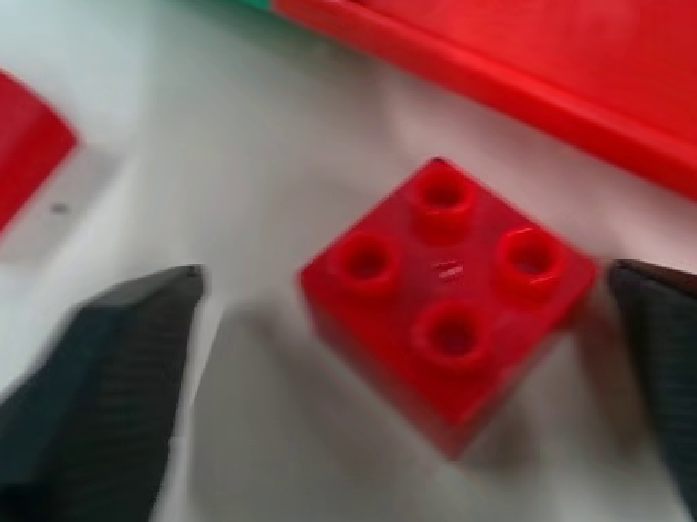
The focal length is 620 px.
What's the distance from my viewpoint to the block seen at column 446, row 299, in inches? Roughly 3.5 inches.
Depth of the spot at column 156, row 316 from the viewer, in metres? That's 0.081 metres.
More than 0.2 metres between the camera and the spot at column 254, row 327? Nope.
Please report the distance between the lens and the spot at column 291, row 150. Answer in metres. 0.124 metres, roughly.
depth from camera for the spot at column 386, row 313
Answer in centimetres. 8.8 centimetres, roughly.
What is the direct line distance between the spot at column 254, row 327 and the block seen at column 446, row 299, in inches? I get 1.4 inches.
